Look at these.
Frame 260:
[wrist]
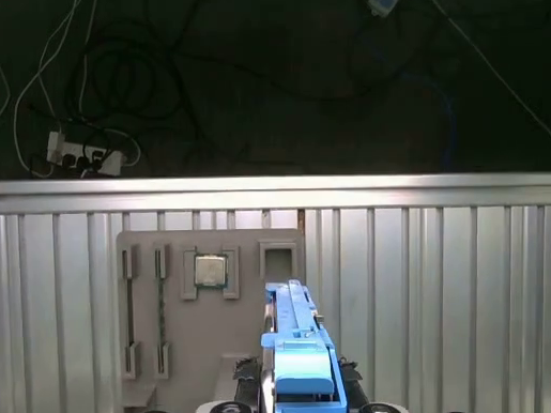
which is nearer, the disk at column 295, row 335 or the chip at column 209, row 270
disk
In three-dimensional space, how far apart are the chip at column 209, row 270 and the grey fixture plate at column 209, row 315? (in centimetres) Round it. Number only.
5
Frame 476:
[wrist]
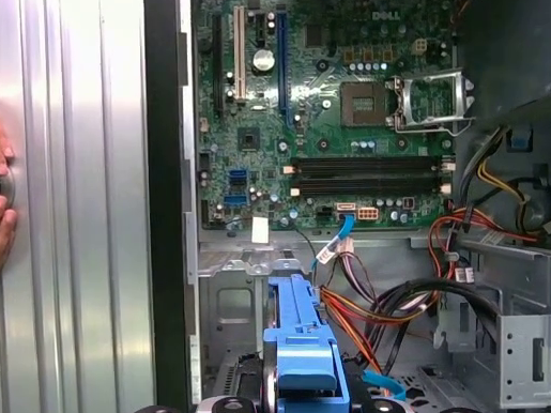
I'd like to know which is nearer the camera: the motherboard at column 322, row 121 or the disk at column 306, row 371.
disk
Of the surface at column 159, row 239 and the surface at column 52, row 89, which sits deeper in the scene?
surface at column 52, row 89
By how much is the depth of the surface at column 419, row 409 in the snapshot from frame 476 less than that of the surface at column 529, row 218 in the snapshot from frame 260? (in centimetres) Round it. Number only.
13
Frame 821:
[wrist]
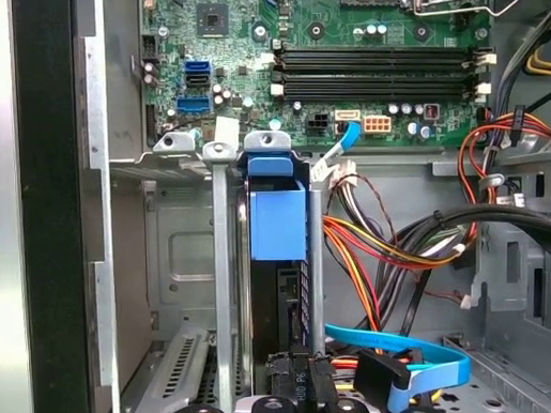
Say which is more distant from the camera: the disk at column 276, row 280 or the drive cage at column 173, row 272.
drive cage
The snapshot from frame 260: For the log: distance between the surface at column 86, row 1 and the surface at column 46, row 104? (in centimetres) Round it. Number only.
33
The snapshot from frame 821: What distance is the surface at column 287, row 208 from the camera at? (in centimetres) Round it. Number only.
16
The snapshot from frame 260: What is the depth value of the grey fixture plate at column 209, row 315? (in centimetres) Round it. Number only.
47
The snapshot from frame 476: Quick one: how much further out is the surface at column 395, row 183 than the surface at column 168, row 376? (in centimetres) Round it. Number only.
15
